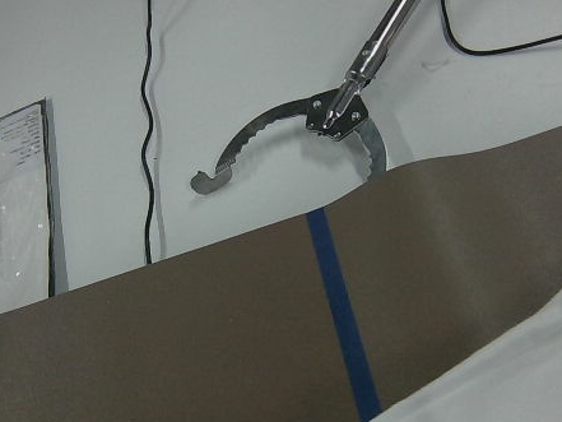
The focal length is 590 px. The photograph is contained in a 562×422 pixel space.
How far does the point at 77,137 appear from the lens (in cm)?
57.0

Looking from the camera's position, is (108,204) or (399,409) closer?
(399,409)

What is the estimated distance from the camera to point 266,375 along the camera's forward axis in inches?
10.71

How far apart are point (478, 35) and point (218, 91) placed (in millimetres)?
228

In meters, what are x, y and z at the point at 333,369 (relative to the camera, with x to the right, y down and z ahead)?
(0.024, 0.071, 0.264)

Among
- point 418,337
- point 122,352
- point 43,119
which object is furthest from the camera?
point 43,119

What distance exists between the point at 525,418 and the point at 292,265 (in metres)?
0.13

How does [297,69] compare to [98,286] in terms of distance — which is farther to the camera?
[297,69]

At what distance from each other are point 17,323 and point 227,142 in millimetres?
240

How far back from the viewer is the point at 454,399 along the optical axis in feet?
0.73

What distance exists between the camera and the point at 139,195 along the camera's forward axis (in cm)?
50.6

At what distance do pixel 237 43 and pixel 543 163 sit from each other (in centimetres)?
35.9

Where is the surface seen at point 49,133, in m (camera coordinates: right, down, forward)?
(-0.226, -0.075, 0.583)

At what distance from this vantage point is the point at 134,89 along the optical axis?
23.01 inches

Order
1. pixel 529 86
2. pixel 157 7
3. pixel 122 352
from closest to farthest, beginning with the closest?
pixel 122 352 → pixel 529 86 → pixel 157 7

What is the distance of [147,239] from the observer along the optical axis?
47.0 centimetres

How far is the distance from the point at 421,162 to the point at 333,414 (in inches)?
5.22

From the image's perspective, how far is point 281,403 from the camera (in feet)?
0.86

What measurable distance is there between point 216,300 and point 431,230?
0.371 ft

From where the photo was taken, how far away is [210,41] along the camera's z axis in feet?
1.94

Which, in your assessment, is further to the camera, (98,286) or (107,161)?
(107,161)

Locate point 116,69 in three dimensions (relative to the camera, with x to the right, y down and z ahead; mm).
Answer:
(-166, -143, 609)

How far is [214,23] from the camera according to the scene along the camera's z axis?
60.4 centimetres
